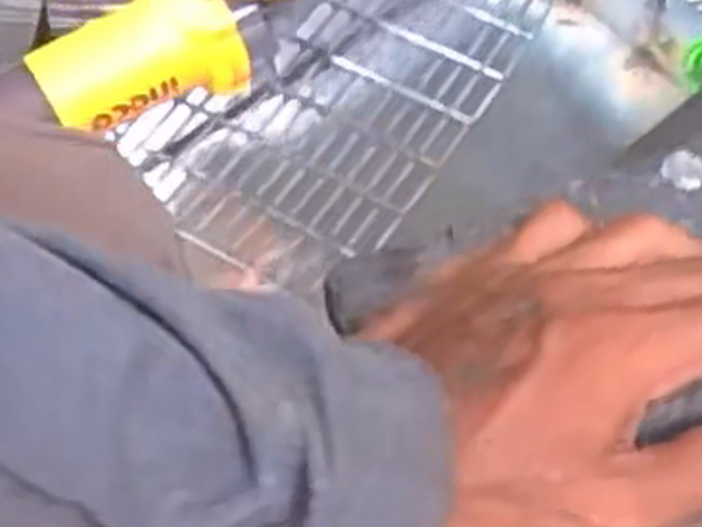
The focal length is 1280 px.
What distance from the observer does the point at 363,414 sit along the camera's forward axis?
0.34 m

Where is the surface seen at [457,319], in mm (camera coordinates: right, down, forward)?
(32, 16, 382)

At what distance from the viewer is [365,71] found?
758 mm

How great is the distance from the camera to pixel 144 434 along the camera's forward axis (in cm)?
31.3

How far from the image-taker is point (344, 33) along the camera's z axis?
78.7 centimetres

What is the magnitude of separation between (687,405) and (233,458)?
0.500 feet

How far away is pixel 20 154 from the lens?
1.325ft

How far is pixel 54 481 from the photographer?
300mm

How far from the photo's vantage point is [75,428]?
0.30 m

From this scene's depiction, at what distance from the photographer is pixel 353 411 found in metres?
0.34

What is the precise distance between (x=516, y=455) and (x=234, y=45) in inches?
15.83

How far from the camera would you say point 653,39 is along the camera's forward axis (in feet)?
2.75

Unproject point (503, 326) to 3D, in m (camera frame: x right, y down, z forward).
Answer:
(0.044, 0.018, 0.370)

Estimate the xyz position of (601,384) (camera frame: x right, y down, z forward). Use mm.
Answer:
(68, 33, 348)
